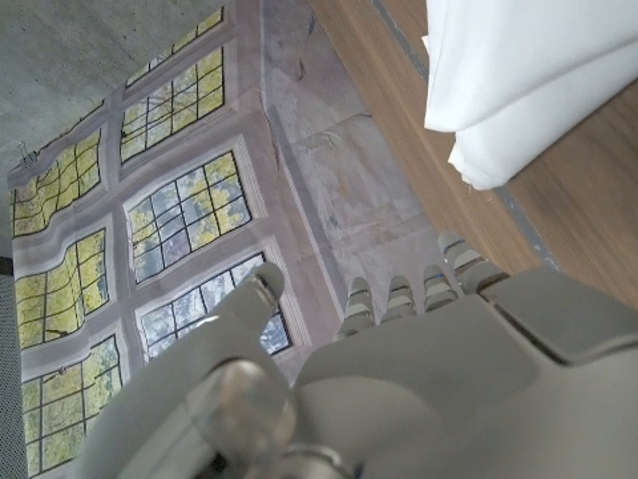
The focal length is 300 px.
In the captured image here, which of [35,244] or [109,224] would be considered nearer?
[109,224]

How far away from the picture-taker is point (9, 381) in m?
1.17

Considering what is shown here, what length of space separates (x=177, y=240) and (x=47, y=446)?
0.42 metres

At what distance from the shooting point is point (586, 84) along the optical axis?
0.377 ft

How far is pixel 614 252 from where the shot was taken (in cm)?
15.0

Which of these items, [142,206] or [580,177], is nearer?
[580,177]

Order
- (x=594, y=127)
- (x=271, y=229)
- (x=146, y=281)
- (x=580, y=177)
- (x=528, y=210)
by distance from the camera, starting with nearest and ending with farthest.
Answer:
1. (x=594, y=127)
2. (x=580, y=177)
3. (x=528, y=210)
4. (x=271, y=229)
5. (x=146, y=281)

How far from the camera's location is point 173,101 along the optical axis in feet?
2.47

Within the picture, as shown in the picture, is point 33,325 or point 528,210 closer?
point 528,210

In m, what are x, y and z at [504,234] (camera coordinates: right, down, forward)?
(0.179, -0.004, 0.266)

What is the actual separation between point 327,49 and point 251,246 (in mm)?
427

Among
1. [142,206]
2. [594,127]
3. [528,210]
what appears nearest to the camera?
[594,127]

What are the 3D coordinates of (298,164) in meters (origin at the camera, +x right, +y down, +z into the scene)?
(-0.037, -0.135, 0.594)

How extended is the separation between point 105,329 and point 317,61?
2.166ft

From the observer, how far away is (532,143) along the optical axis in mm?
160

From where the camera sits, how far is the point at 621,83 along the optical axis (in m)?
0.10

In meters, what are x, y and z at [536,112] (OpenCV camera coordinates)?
(0.116, -0.062, 0.146)

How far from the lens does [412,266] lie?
483 millimetres

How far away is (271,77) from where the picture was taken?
0.67m

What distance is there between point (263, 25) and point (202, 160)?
1.094 feet

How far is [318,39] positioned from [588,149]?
2.149ft

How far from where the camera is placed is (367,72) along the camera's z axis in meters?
0.49

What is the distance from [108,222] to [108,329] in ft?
0.71
